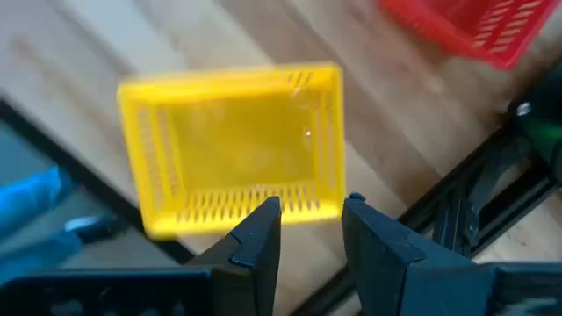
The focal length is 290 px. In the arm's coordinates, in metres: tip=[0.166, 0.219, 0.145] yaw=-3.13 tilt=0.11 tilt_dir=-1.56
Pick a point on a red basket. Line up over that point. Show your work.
Red basket: pixel (485, 29)
Where the gripper would land: (297, 137)
Gap right in the picture ≈ 0.159 m
Gap up in the picture ≈ 0.093 m
Picture right, in the arm's axes = (cos(yaw), sin(yaw)) = (cos(-3.13), sin(-3.13)) = (-1.000, -0.012)
Picture up, in the arm's axes = (-sin(yaw), cos(yaw)) = (0.012, -1.000)
Move = gap right · picture right + gap up · picture up = 0.159 · (-1.000, -0.012) + 0.093 · (0.012, -1.000) = (-0.158, -0.095) m
Goal = tip + move = (0.166, 0.219) + (-0.158, -0.095) = (0.008, 0.124) m
Length of the move = √((-0.158)² + (-0.095)²) = 0.184 m
Lined up already (within 0.02 m)? 0.184 ≥ 0.02, so no
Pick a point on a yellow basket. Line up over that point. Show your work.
Yellow basket: pixel (234, 132)
Where the gripper would land: (297, 137)
Gap right in the picture ≈ -0.057 m
Gap up in the picture ≈ 0.005 m
Picture right, in the arm's axes = (cos(yaw), sin(yaw)) = (cos(-3.13), sin(-3.13)) = (-1.000, -0.012)
Picture up, in the arm's axes = (-sin(yaw), cos(yaw)) = (0.012, -1.000)
Move = gap right · picture right + gap up · picture up = -0.057 · (-1.000, -0.012) + 0.005 · (0.012, -1.000) = (0.057, -0.004) m
Goal = tip + move = (0.166, 0.219) + (0.057, -0.004) = (0.223, 0.215) m
Length of the move = √(0.057² + (-0.004)²) = 0.057 m
Lined up already (within 0.02 m)? 0.057 ≥ 0.02, so no
